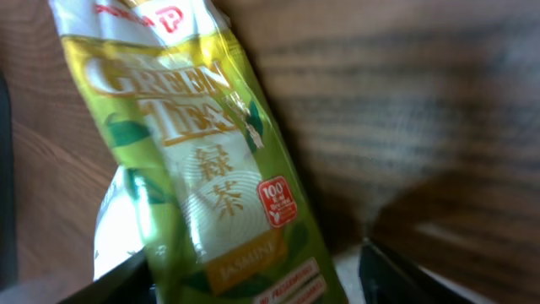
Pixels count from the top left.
measured depth of the point at (137, 176) = 6.7 centimetres
measured depth of the point at (241, 24) = 11.8 centimetres
measured depth of the point at (371, 285) = 8.4 centimetres
measured depth of the point at (159, 122) = 7.3 centimetres
measured depth of the point at (427, 183) = 9.0 centimetres
